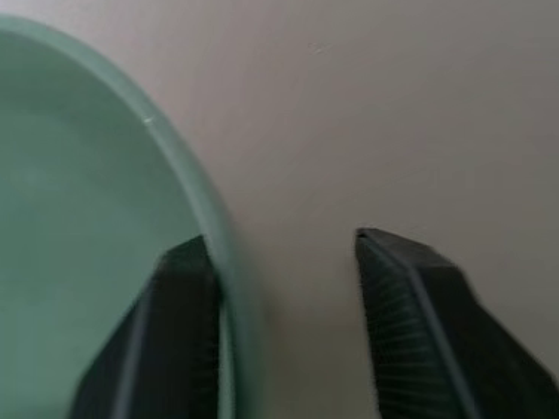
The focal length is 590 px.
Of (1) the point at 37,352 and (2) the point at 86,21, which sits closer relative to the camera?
(1) the point at 37,352

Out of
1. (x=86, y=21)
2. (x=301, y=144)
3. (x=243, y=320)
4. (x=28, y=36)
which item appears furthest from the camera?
(x=86, y=21)

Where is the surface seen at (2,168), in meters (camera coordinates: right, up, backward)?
(-0.063, 0.009, -0.129)

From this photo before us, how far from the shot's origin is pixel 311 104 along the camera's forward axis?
129 mm

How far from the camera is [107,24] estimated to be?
164 millimetres

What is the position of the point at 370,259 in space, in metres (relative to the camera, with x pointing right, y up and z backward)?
(0.014, -0.008, -0.092)

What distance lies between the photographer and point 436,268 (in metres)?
0.079

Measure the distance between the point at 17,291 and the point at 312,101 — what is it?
0.081 metres

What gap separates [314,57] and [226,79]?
0.023 meters

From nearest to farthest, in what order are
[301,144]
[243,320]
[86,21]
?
[243,320] < [301,144] < [86,21]

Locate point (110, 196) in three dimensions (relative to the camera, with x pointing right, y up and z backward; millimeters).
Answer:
(-36, 3, -122)

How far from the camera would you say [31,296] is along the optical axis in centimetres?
13.1

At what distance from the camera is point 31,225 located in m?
0.130

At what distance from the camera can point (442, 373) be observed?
0.065 m

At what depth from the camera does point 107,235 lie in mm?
123

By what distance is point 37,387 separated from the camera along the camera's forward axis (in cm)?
13.0

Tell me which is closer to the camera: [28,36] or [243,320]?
[243,320]

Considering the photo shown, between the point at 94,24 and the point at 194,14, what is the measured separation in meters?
0.038

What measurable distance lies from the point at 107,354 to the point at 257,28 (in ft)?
0.308

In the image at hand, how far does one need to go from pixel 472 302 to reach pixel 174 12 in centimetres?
11.2

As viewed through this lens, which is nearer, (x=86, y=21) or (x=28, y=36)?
(x=28, y=36)

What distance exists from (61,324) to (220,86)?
6.6cm

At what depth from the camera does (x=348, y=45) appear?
0.417ft
